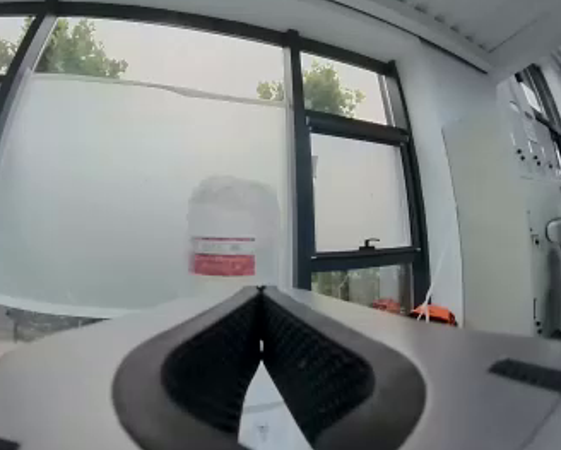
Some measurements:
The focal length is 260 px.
If I'm looking through this camera, how far away is the bottle? (Unit: m)
Answer:
Around 0.65 m.
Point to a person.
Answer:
I can't spot any person.
